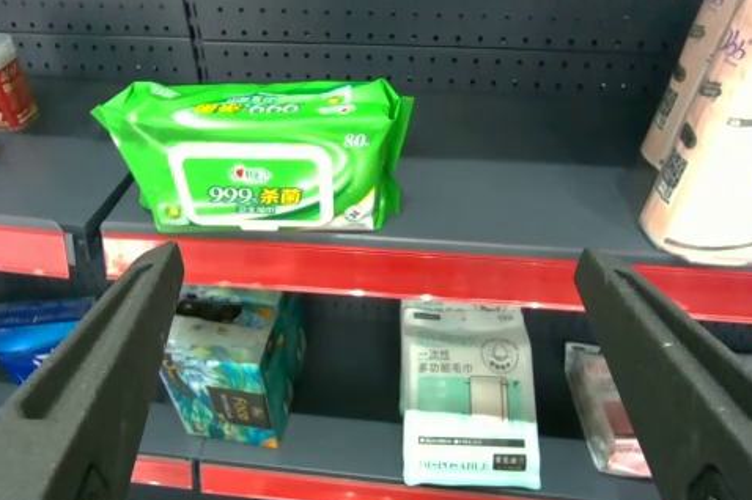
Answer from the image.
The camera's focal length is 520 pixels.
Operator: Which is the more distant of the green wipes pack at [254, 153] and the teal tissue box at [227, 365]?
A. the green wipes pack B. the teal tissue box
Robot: B
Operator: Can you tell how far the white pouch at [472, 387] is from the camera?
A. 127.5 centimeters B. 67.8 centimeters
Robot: B
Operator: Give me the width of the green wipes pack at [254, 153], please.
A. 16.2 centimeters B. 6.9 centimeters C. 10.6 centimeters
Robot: C
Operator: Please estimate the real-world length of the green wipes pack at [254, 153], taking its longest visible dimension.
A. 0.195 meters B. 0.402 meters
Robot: A
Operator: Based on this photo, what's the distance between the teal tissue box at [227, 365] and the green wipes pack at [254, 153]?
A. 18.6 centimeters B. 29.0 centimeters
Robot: B
